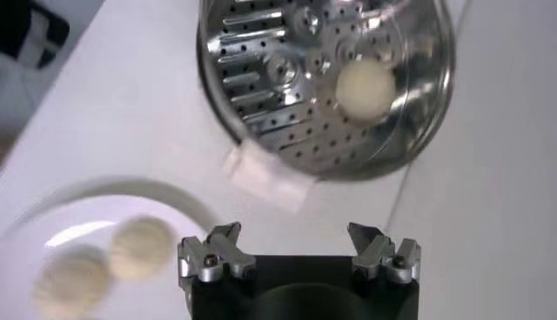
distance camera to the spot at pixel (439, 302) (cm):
58
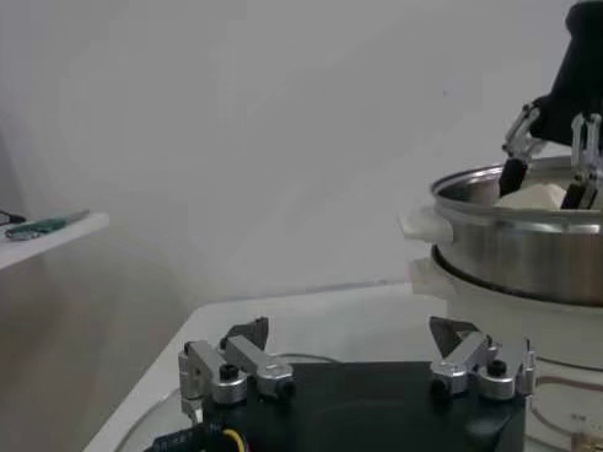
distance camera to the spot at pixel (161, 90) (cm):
71
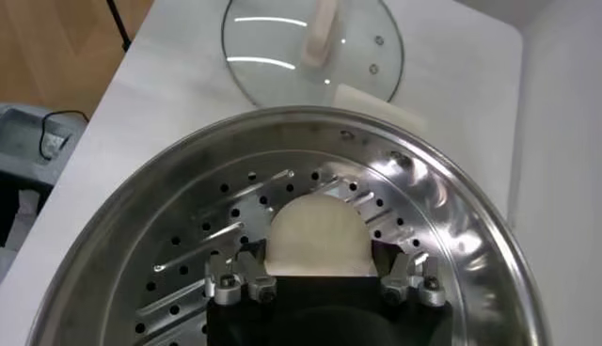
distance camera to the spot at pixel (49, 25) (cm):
114
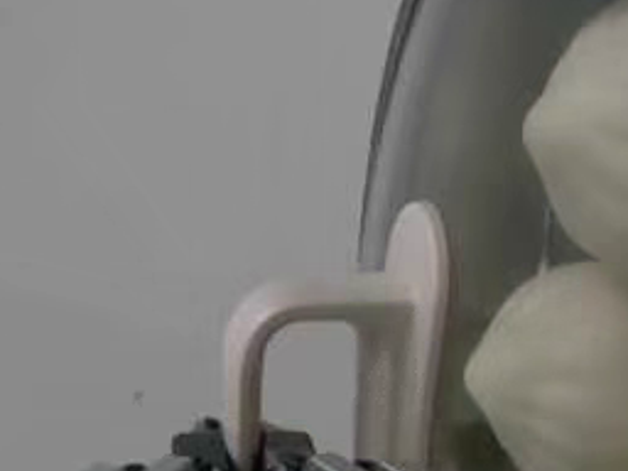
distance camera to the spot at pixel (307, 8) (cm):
49
